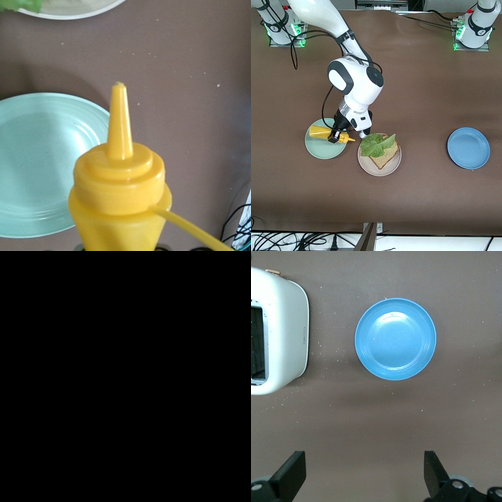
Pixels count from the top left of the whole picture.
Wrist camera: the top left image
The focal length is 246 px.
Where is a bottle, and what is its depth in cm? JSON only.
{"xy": [119, 181], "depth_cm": 8.9}
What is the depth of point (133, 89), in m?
0.30
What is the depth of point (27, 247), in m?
0.36
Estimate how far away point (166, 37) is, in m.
0.28
